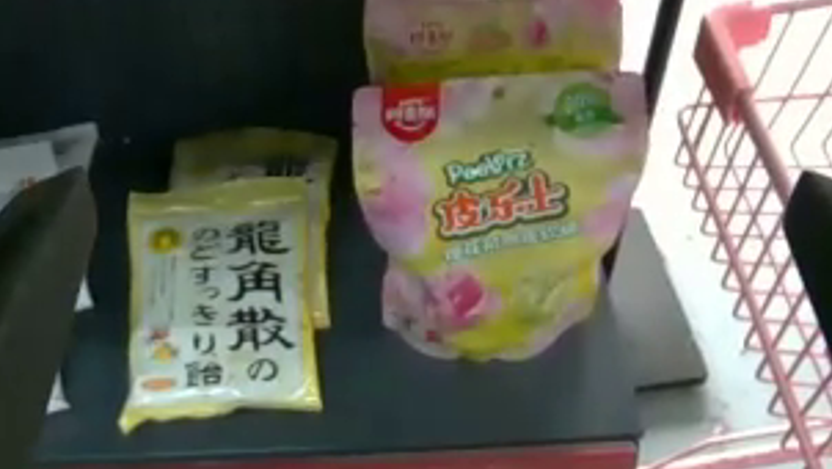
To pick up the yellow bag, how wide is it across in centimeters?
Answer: 11.7
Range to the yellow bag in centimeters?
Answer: 62.4
